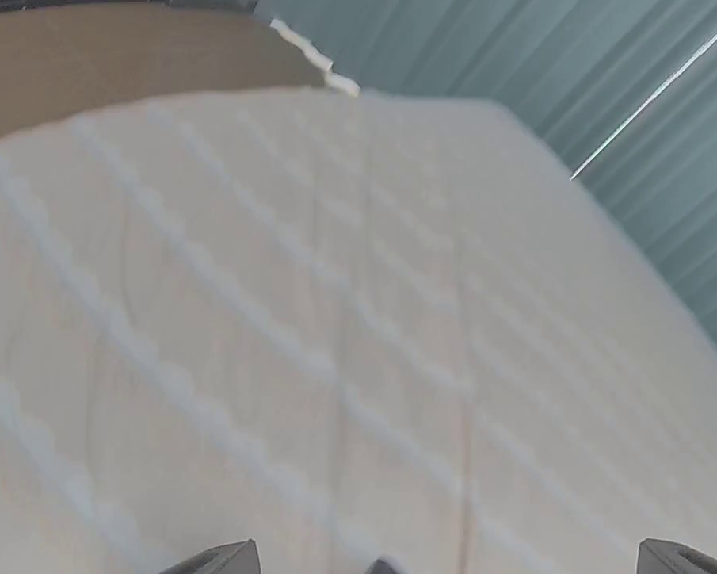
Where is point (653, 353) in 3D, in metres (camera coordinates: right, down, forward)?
(0.548, 0.113, 0.635)

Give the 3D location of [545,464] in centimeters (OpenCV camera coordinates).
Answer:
(16.5, 15.9, 31.9)

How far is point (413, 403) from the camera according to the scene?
297mm

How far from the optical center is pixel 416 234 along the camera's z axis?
44.8cm

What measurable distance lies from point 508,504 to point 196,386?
0.240 meters

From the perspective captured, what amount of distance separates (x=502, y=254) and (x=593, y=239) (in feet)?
1.576

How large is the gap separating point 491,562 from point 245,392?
20.3 cm

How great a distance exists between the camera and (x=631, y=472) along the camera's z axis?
37.5 cm

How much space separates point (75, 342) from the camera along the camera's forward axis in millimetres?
212

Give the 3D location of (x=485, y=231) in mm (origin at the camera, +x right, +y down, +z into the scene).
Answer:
(171, -80, 549)

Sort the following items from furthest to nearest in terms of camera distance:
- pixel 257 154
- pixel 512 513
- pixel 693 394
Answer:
1. pixel 693 394
2. pixel 257 154
3. pixel 512 513

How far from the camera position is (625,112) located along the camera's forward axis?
121.0cm

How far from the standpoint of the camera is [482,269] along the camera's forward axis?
476 millimetres

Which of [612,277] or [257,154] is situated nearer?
[257,154]

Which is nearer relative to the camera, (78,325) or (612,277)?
(78,325)

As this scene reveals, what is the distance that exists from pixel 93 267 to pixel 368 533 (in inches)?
9.20

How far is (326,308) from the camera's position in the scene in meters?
0.318

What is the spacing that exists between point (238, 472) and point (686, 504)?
0.566 metres

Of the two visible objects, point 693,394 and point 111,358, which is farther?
point 693,394

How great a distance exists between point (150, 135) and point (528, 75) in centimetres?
144.4

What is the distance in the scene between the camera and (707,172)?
110.0cm

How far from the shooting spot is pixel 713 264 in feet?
3.882

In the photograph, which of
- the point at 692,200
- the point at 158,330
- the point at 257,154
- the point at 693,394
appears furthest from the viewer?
the point at 692,200
